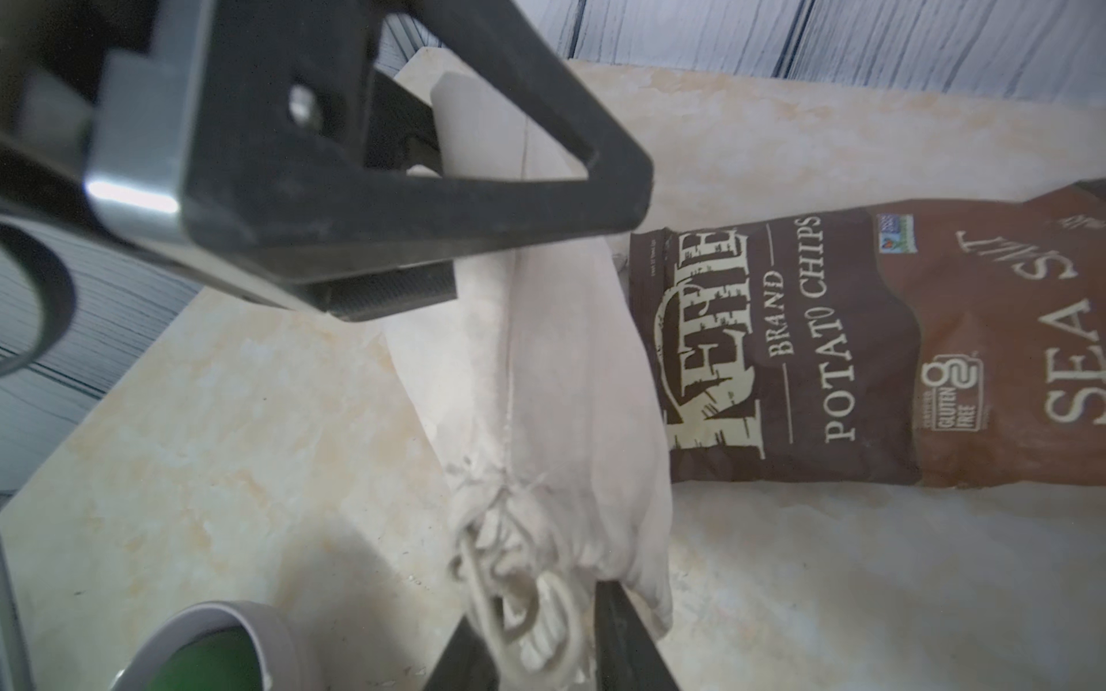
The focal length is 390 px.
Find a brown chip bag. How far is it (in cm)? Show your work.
Position in the image: (837, 334)
Edge pixels: (866, 207), (870, 482)
Size in pixels = √((870 − 866)² + (482 − 207)²) = 275 px
Physical size ≈ 14.4 cm
Distance from the camera = focal length × physical size / size in pixels = 390 × 14.4 / 275 = 20.4 cm
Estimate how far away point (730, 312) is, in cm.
21.3
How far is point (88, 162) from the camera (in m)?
0.045
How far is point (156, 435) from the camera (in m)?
0.364
